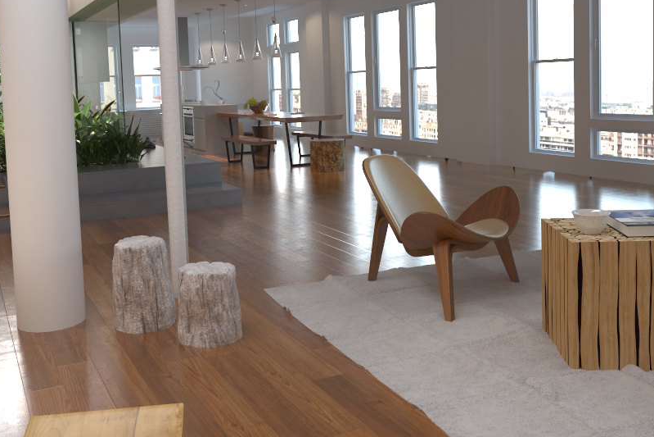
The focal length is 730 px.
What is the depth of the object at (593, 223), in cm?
296.8
